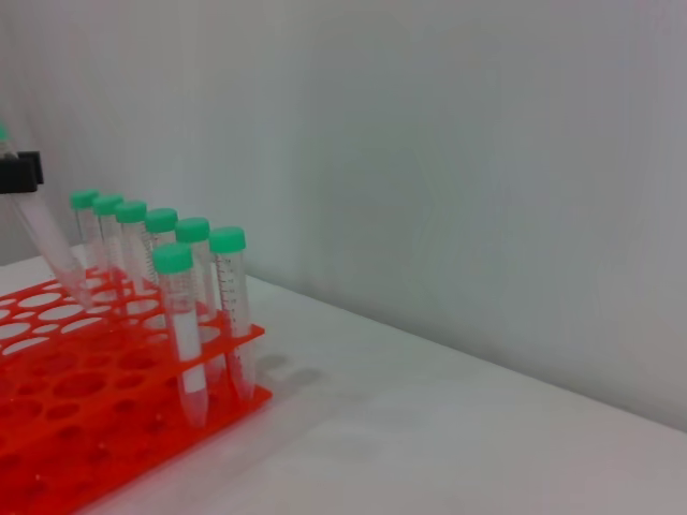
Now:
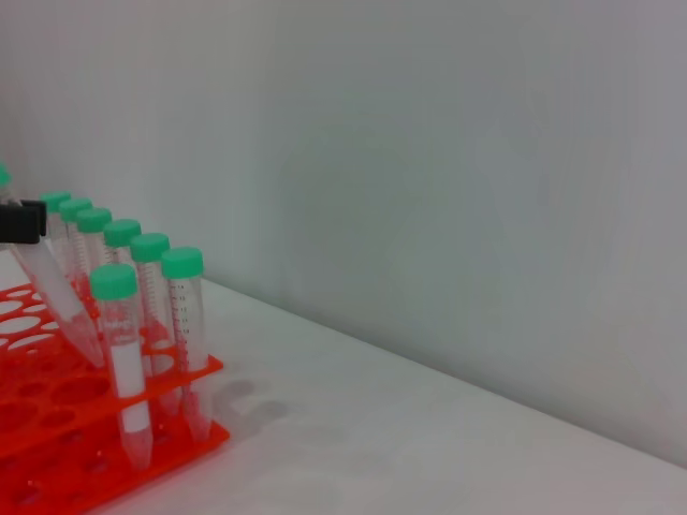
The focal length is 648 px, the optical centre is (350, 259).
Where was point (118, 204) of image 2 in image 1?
[157, 197]
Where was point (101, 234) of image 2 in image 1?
[141, 223]
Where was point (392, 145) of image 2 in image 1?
[422, 128]
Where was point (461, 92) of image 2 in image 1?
[489, 73]
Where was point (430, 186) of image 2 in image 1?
[461, 167]
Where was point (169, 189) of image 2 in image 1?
[205, 180]
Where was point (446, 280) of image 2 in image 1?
[477, 260]
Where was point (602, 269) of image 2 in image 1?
[634, 244]
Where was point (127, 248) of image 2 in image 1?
[171, 232]
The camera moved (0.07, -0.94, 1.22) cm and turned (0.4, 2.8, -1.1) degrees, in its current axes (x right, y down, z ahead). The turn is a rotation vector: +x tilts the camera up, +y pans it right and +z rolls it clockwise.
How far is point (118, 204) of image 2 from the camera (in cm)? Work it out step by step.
Match in image 1: (157, 197)
Lens distortion: small
With the camera's turn undone = (157, 197) rotated by (-0.4, -2.8, 1.1) degrees = (123, 197)
Shift in y = 197 - 204 = -7 px, too small to triangulate
Estimated depth ≈ 72.9 cm
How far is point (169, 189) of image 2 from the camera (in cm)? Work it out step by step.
Match in image 1: (205, 180)
Lens distortion: small
With the camera's turn undone = (205, 180) rotated by (-0.4, -2.8, 1.1) degrees = (173, 181)
Shift in y = 181 - 189 = -8 px, too small to triangulate
Estimated depth ≈ 65.6 cm
